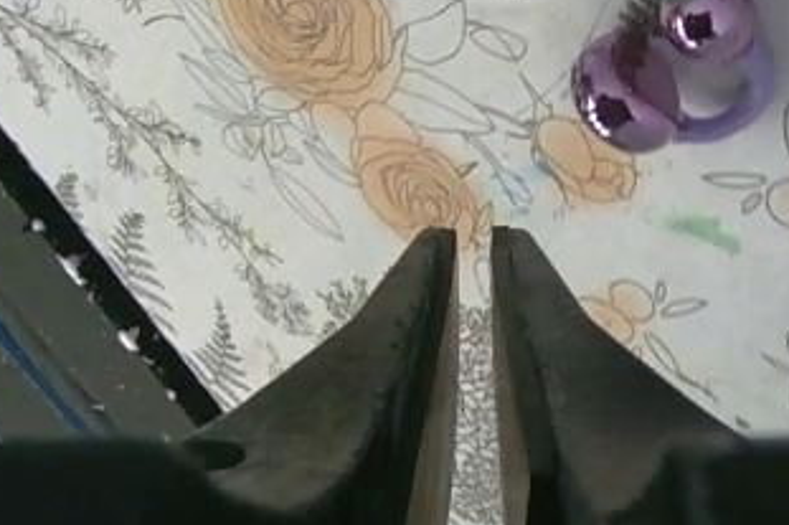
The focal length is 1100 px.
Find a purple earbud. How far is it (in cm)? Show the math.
Position in the image: (638, 117)
Endpoints: (597, 131), (757, 24)
Apparent span = sqrt((757 - 597)^2 + (131 - 24)^2) = 192 px
True span: about 2.7 cm
Distance from the camera = focal length * true span / apparent span = 1100 * 2.7 / 192 = 15.5 cm
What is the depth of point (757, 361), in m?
0.196
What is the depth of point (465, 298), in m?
0.208
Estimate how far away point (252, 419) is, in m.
0.083
